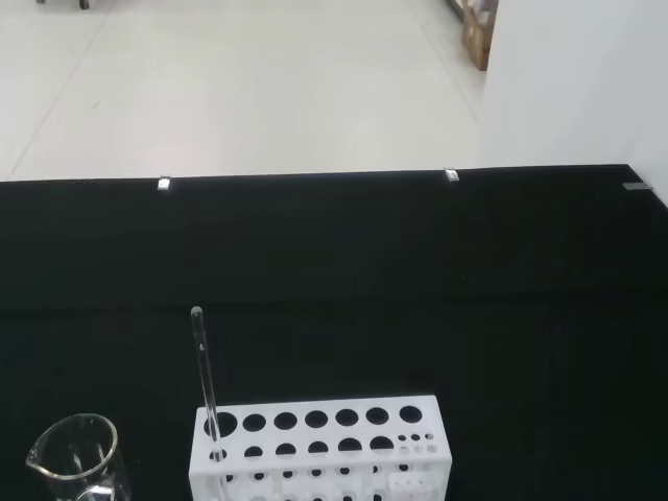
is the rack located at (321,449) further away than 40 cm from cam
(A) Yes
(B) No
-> A
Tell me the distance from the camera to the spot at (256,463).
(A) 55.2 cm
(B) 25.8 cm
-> A
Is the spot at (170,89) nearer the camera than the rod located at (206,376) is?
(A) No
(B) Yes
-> A
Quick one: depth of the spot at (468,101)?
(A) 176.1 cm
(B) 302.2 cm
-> B
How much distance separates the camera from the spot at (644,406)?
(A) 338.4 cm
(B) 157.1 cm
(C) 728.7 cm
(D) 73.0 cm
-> D
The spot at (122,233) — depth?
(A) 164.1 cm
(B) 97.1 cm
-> B
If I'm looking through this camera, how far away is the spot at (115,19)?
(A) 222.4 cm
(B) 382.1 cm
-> B
